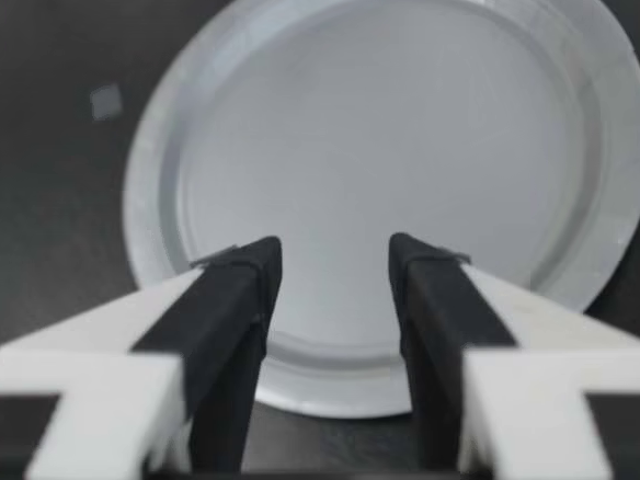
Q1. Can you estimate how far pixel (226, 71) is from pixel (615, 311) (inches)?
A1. Best guess: 9.4 in.

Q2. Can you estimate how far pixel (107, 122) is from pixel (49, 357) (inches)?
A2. Best guess: 14.4 in.

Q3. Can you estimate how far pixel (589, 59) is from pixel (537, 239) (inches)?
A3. Best guess: 3.7 in.

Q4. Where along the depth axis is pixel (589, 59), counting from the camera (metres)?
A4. Depth: 0.329 m.

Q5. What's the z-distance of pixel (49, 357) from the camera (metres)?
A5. Approximately 0.068 m.

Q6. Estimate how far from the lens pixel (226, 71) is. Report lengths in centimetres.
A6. It's roughly 39.4 cm from the lens.

